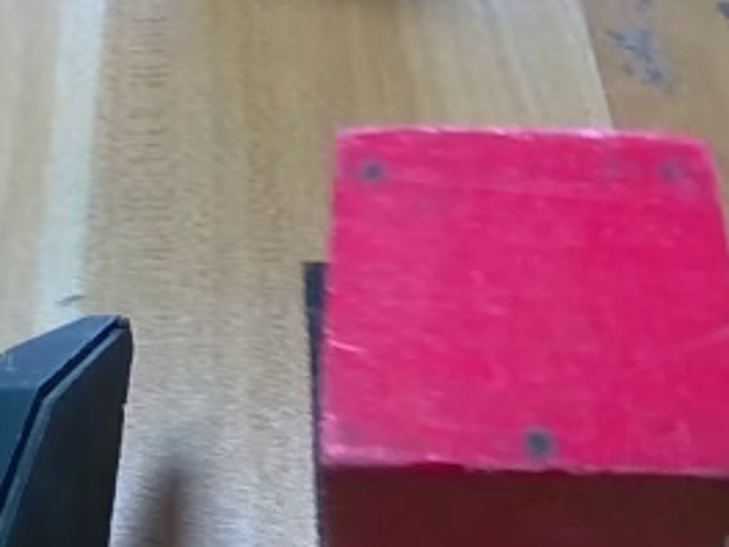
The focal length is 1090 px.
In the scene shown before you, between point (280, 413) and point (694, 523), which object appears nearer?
point (694, 523)

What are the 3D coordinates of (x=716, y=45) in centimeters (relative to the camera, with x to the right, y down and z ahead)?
(5.9, -3.8, 18.5)

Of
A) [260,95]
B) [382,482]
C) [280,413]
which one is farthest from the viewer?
[260,95]

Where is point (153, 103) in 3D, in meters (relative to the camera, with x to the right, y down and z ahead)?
(-0.034, -0.027, 0.173)

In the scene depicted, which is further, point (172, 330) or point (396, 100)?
point (396, 100)

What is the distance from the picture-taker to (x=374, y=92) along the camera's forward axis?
176mm

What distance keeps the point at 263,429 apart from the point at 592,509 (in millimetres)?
51

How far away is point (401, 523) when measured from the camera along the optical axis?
0.353 feet

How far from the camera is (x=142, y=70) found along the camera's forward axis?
0.581ft

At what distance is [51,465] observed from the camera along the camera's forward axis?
93 millimetres

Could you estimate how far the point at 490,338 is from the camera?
10.5cm

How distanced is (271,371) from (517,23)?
3.12 inches

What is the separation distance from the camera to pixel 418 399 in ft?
0.33

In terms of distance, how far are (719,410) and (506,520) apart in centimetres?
2.3

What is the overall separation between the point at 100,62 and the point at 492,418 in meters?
0.11

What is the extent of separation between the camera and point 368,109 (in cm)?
17.4

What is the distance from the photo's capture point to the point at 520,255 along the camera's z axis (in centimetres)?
11.0

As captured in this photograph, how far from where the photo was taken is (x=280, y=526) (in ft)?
0.44

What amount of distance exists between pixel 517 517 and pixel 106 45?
112mm

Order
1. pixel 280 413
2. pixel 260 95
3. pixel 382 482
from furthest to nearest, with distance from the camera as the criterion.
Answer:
pixel 260 95
pixel 280 413
pixel 382 482

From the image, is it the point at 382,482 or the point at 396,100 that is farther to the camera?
the point at 396,100

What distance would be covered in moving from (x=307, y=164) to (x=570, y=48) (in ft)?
0.17

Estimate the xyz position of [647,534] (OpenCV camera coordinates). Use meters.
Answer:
(0.028, 0.026, 0.108)
